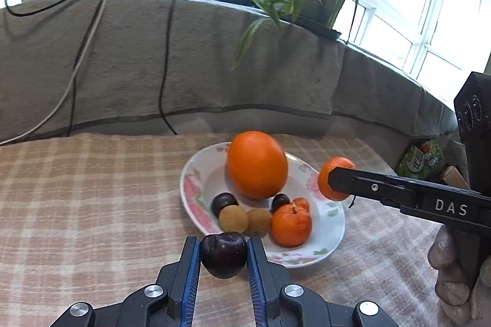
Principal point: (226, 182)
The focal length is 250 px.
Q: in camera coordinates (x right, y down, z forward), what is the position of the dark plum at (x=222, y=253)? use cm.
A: (-0.1, 3.3, 11.0)
